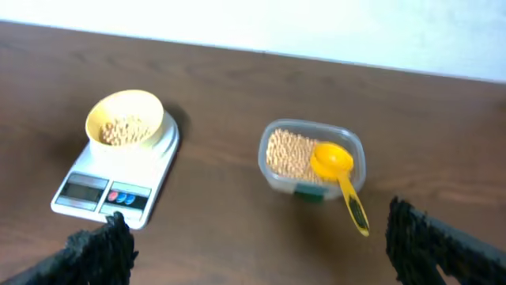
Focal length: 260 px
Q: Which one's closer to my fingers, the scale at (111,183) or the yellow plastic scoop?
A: yellow plastic scoop
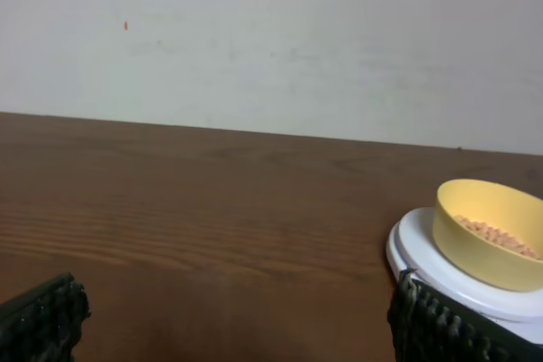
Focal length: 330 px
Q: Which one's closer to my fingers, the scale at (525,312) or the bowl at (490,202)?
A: scale
